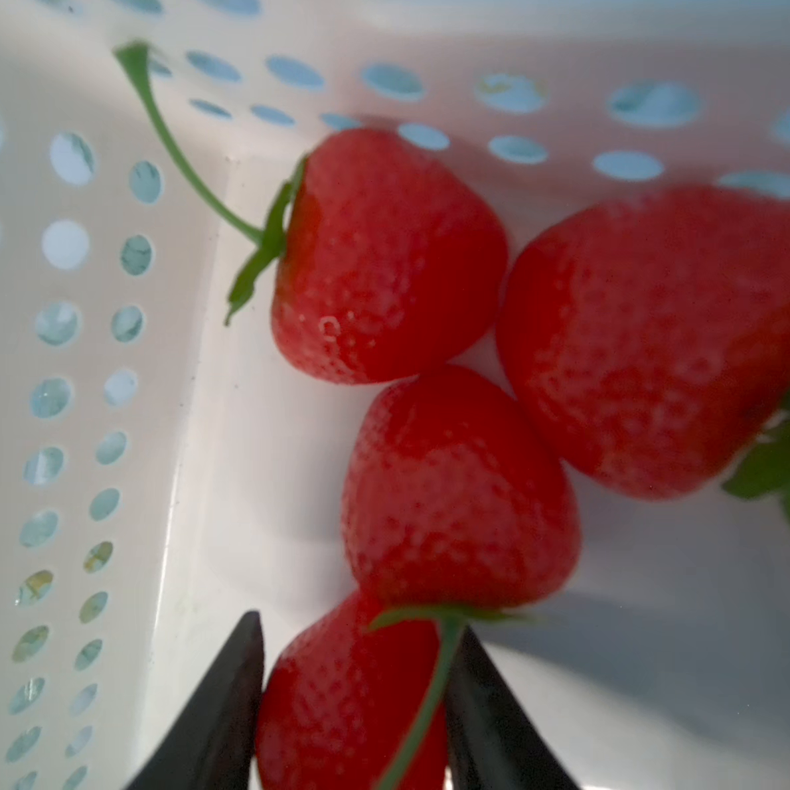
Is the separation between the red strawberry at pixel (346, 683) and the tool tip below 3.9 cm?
yes
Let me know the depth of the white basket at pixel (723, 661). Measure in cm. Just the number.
7.8
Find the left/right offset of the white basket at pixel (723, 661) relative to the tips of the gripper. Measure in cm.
6.7 right
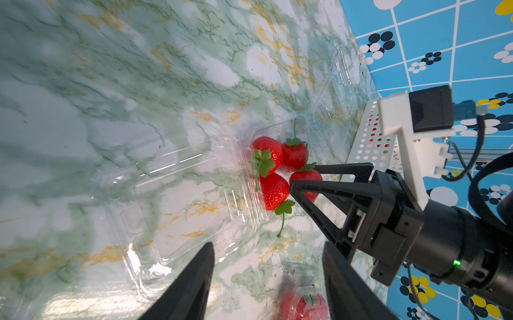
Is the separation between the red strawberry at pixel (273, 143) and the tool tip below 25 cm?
yes
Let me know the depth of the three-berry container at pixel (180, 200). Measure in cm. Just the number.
15.9
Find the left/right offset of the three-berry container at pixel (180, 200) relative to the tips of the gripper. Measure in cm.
7.4 left
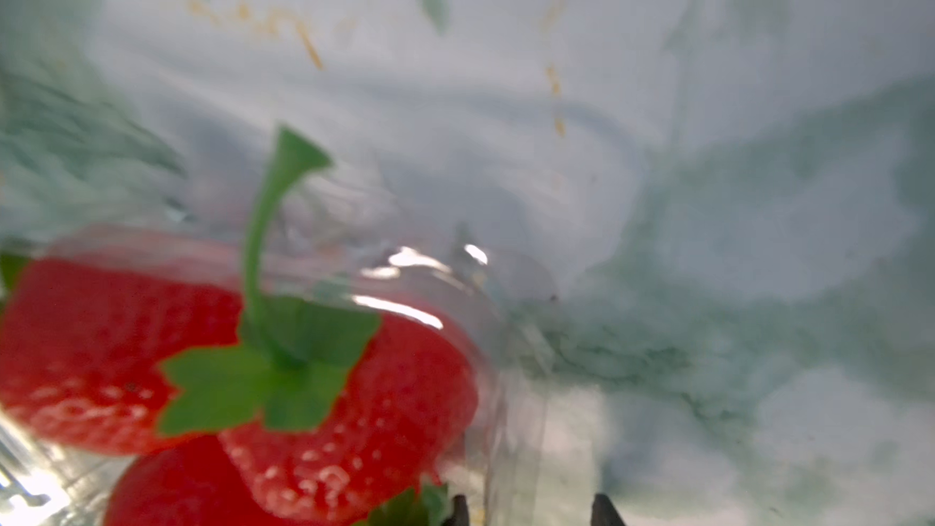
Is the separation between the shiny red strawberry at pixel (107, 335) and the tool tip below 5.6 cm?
no
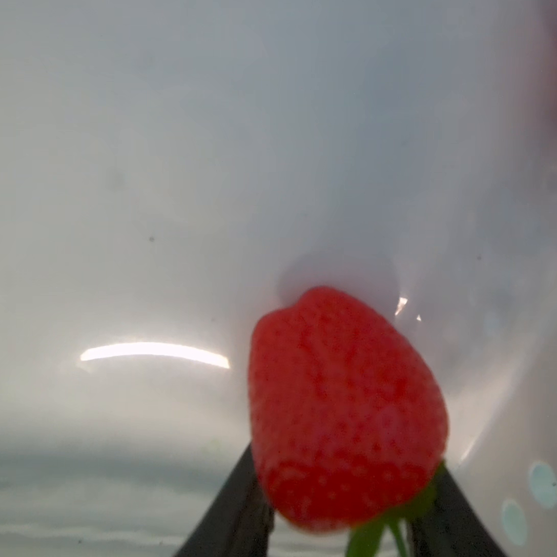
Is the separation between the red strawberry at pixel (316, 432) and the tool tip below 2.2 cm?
no
